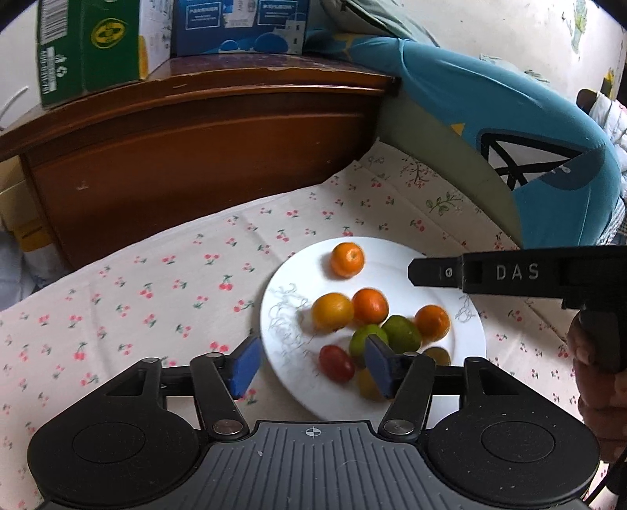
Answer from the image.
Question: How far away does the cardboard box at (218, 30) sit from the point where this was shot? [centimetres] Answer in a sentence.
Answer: From the lens, the cardboard box at (218, 30) is about 36.3cm away.

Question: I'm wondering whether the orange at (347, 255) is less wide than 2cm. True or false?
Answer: False

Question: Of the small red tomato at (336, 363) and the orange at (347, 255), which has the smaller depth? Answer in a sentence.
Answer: Between the small red tomato at (336, 363) and the orange at (347, 255), the lens is nearest to the small red tomato.

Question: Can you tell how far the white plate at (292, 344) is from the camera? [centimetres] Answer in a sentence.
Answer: The camera sees the white plate at (292, 344) at a depth of 22.1cm.

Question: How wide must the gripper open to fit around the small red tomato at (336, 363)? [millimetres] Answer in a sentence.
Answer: The estimated width of the small red tomato at (336, 363) is 22mm.

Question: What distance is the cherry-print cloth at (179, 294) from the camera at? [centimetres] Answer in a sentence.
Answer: From where the picture was taken, the cherry-print cloth at (179, 294) is about 24.7cm away.

